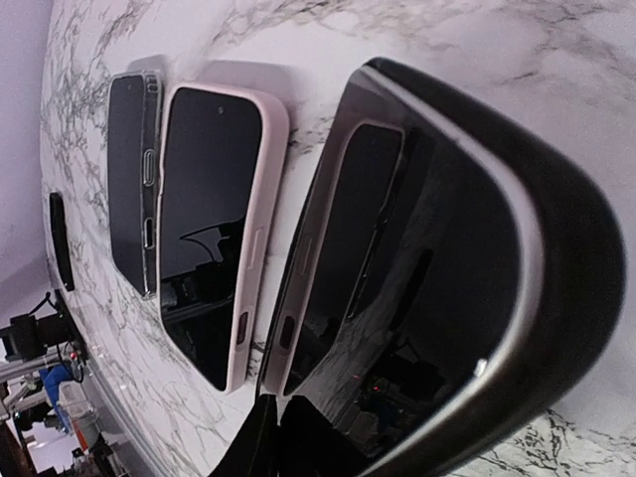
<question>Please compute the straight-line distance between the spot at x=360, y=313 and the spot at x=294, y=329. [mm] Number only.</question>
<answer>36</answer>
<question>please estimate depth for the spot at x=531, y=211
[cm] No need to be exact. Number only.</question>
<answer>7</answer>
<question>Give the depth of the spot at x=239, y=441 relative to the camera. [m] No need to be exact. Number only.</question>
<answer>0.07</answer>
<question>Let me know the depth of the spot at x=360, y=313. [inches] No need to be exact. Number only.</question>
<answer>4</answer>
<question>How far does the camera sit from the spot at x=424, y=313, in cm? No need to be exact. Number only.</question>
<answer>9</answer>
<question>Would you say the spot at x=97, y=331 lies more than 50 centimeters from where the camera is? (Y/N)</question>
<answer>N</answer>
